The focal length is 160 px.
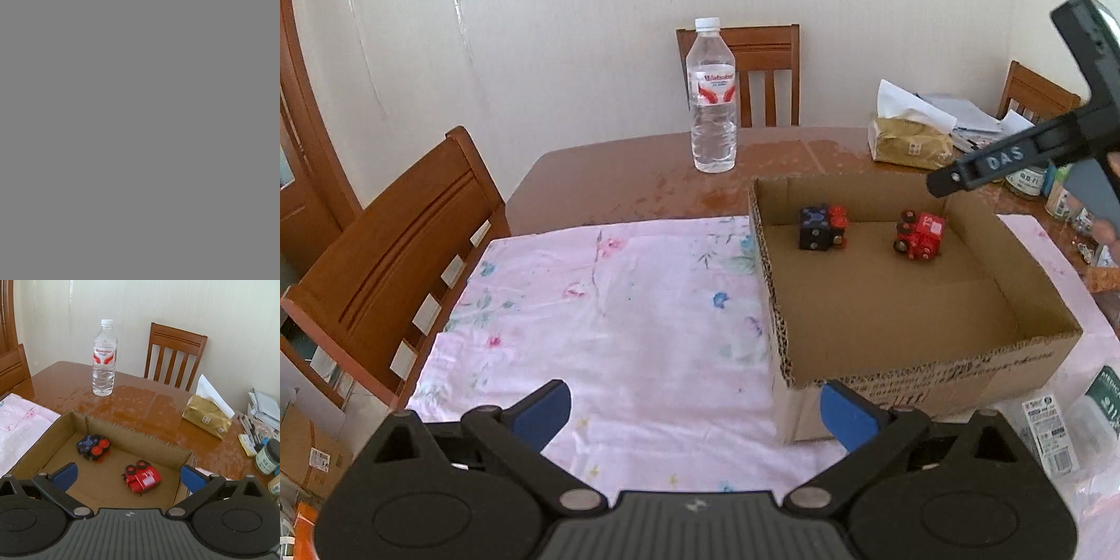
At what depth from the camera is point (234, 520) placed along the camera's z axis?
1.73 inches

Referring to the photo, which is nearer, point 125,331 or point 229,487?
point 229,487

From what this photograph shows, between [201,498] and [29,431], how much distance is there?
1.274 ft

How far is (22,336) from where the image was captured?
1.31 m

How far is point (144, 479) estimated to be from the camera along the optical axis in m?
0.24

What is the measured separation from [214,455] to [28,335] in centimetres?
199.9

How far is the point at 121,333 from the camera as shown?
3.571 ft

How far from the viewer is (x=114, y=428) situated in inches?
11.21

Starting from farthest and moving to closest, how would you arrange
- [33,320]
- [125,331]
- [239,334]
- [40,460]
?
[33,320] > [125,331] > [239,334] > [40,460]

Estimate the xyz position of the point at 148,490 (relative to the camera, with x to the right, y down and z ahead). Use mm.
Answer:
(16, 116, 250)

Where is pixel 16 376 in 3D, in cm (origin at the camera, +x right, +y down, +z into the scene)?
(-48.2, -18.3, 47.6)

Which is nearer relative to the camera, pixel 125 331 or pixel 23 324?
pixel 125 331

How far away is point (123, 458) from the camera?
300 mm

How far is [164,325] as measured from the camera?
93.0 cm

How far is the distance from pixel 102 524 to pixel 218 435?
407 millimetres

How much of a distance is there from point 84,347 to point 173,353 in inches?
30.29

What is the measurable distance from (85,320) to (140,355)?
55.6 centimetres

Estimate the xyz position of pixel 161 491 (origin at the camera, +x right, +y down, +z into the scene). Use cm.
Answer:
(3.8, 12.3, 25.9)

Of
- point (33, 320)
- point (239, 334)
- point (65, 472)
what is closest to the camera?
point (65, 472)

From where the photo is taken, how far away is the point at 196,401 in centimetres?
40.6

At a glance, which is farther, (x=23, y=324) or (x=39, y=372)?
(x=23, y=324)

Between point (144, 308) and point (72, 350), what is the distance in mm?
764

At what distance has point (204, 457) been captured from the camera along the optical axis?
34.5 centimetres
